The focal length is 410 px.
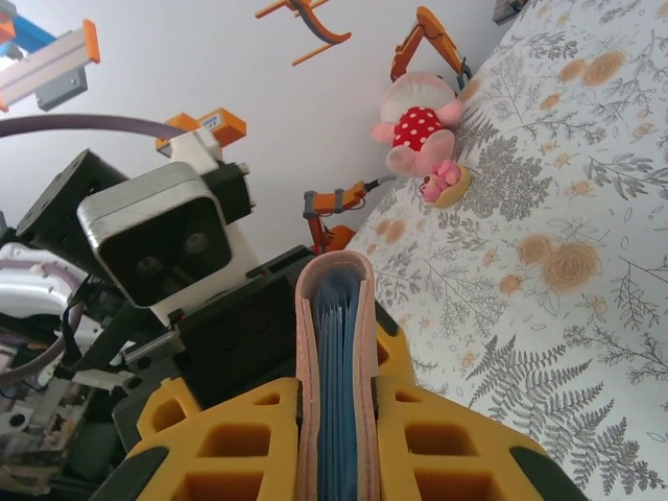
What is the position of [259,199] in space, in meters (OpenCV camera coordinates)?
(-0.134, -0.088, 0.731)

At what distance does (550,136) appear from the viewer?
430mm

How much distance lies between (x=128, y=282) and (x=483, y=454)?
0.415 ft

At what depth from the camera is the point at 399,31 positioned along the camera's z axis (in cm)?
65.4

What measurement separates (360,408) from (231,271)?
122mm

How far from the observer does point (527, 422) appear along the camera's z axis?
311mm

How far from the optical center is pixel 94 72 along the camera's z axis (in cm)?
60.1

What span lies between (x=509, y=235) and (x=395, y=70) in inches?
15.56

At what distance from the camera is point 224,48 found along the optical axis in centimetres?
61.9

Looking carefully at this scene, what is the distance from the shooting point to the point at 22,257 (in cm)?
36.1

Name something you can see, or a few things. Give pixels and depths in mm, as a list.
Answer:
- credit cards (336, 355): 90 mm

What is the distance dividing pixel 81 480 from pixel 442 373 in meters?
3.04

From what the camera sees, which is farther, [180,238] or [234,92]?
[234,92]

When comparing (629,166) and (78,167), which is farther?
(629,166)

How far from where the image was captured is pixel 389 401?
78 millimetres

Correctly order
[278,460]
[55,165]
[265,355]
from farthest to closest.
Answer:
[55,165], [265,355], [278,460]

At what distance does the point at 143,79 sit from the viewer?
617mm

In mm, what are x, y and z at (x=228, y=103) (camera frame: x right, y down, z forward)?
(-170, -232, 653)
